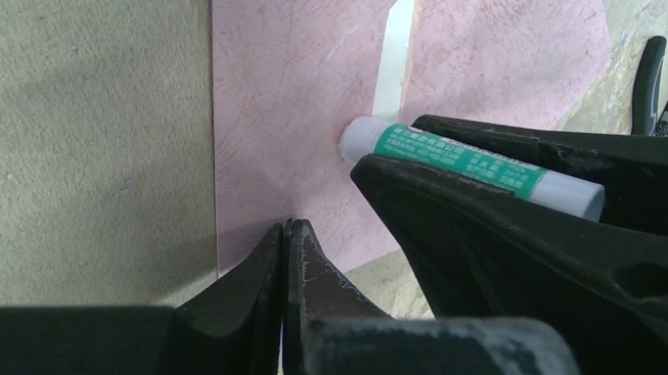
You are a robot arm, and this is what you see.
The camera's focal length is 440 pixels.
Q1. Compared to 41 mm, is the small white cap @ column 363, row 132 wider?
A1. no

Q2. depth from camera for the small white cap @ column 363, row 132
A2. about 0.144 m

